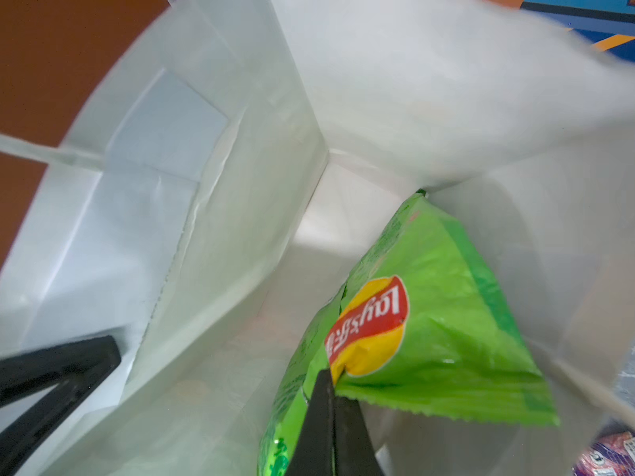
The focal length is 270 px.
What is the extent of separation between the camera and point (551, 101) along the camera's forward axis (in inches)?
2.74

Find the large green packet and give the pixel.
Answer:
(435, 329)

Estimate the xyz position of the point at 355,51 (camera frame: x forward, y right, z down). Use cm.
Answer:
(9.2, 1.4, -6.1)

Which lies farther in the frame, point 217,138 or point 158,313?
point 158,313

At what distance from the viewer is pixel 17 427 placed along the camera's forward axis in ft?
0.324

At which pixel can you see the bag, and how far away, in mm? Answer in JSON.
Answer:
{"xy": [208, 206], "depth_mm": 139}

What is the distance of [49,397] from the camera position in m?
0.104

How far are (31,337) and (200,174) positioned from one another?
77mm

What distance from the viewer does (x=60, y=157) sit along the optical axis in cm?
8.2

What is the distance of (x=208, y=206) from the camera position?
0.138m

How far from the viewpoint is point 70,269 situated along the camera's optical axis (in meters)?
0.098

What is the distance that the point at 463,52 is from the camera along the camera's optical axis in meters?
0.073

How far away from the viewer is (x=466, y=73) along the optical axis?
0.078 m

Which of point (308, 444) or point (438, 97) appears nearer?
point (308, 444)

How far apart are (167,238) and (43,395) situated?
65 millimetres

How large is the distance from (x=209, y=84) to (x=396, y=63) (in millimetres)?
69

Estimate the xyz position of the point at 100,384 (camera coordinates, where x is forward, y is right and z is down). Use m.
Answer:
(0.124, -0.094, 0.060)

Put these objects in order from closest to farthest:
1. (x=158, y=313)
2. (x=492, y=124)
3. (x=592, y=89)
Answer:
(x=592, y=89)
(x=492, y=124)
(x=158, y=313)

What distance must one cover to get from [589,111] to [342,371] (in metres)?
0.098
